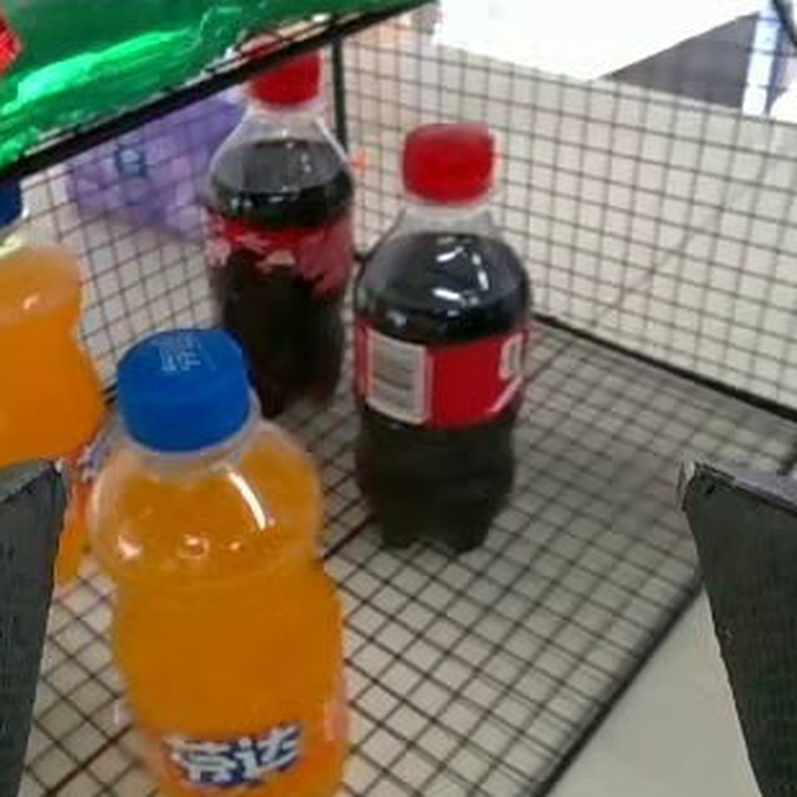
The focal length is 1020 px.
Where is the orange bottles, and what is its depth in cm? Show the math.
Pixel: (219, 618)
Endpoints: (112, 604), (322, 568)
Size in pixels = sqrt((322 - 112)**2 + (604 - 568)**2) = 213 px
Actual size ~ 5.1 cm
Distance = focal length * actual size / size in pixels = 1020 * 5.1 / 213 = 24.4 cm
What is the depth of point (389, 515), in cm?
36.5
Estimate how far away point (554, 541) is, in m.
0.383
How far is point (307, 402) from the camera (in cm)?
43.1
